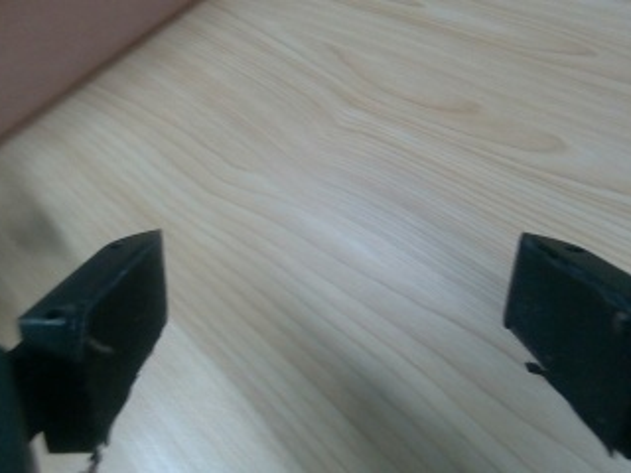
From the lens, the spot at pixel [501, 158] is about 20 cm away.
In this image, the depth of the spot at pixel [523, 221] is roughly 18 cm.
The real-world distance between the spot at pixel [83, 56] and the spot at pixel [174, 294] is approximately 18 cm.
